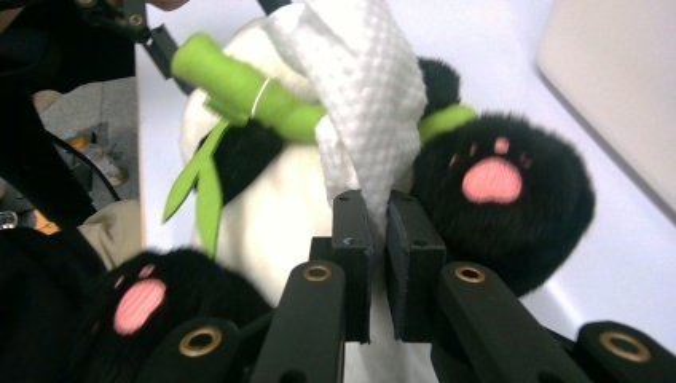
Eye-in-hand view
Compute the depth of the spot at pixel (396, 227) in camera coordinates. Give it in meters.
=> The depth is 0.085 m.
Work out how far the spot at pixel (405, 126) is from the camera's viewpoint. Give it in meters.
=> Around 0.101 m.
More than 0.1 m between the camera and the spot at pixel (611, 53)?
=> Yes
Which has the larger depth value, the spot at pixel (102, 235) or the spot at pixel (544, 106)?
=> My answer is the spot at pixel (102, 235).
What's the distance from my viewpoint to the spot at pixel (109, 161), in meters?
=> Around 1.115 m.
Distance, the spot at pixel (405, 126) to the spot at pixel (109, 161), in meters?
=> 1.270 m
